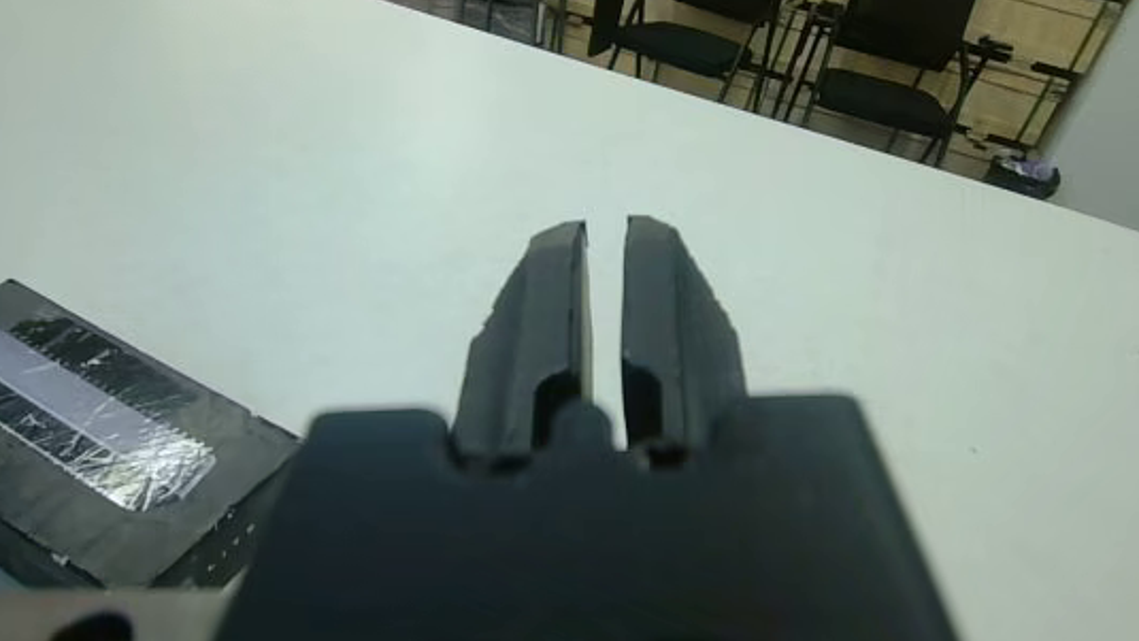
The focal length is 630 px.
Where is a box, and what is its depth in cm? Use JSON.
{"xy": [62, 473], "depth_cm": 14.9}
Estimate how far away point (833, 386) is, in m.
0.28
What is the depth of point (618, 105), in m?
0.58
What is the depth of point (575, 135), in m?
0.50
